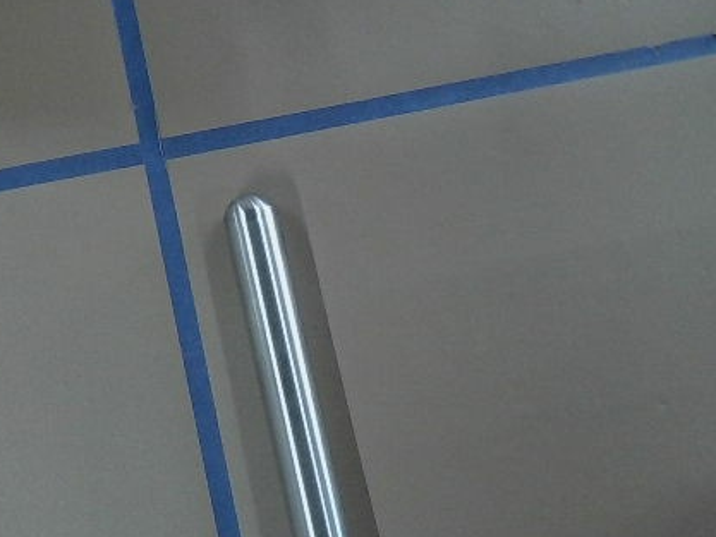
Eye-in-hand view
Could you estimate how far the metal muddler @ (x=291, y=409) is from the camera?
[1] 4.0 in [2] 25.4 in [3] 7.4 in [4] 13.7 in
4
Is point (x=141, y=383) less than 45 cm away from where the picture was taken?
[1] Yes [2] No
1
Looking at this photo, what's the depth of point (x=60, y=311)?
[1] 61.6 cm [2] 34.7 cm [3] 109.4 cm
2
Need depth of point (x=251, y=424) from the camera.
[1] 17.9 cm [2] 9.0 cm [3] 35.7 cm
3
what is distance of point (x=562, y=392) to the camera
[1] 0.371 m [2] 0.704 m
1
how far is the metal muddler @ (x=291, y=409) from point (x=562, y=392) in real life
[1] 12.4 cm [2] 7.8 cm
1
